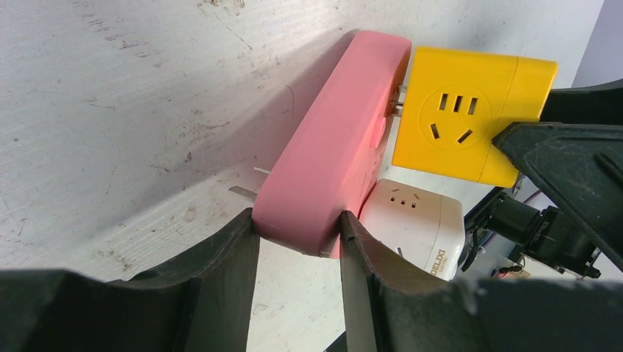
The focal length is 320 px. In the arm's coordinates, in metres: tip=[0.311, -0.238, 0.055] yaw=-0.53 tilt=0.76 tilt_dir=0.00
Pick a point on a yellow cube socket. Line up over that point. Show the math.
Yellow cube socket: pixel (477, 92)
Where the gripper would land: (247, 175)
Gap right in the picture ≈ 0.074 m
Gap up in the picture ≈ 0.053 m
Picture right, in the arm's axes = (cos(yaw), sin(yaw)) = (cos(-0.53), sin(-0.53)) = (0.863, -0.506)
Picture up, in the arm's axes = (-sin(yaw), cos(yaw)) = (0.506, 0.863)
Move = gap right · picture right + gap up · picture up = 0.074 · (0.863, -0.506) + 0.053 · (0.506, 0.863) = (0.091, 0.008) m
Target = tip + move = (0.311, -0.238) + (0.091, 0.008) = (0.402, -0.230) m
Length of the move = √(0.091² + 0.008²) = 0.091 m
Lined up to begin with (within 0.02 m)? 0.091 ≥ 0.02, so no
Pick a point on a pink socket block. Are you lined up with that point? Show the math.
Pink socket block: pixel (321, 180)
Where the gripper would land: (247, 175)
Gap right in the picture ≈ 0.000 m
Gap up in the picture ≈ 0.026 m
Picture right, in the arm's axes = (cos(yaw), sin(yaw)) = (cos(-0.53), sin(-0.53)) = (0.863, -0.506)
Picture up, in the arm's axes = (-sin(yaw), cos(yaw)) = (0.506, 0.863)
Move = gap right · picture right + gap up · picture up = 0.000 · (0.863, -0.506) + 0.026 · (0.506, 0.863) = (0.013, 0.022) m
Target = tip + move = (0.311, -0.238) + (0.013, 0.022) = (0.324, -0.216) m
Length of the move = √(0.013² + 0.022²) = 0.026 m
Lined up (within 0.02 m)? 0.026 ≥ 0.02, so no
